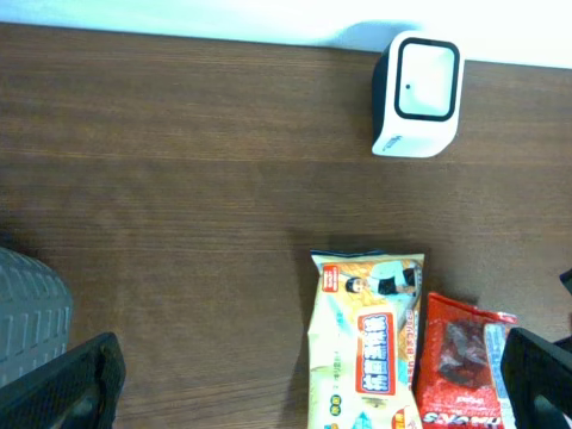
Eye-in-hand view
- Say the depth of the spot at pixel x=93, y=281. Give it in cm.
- 41.4 cm
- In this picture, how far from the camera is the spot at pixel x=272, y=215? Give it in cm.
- 44.7 cm
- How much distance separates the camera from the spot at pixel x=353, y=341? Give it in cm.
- 40.8 cm
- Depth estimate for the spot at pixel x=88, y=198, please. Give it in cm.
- 42.7 cm
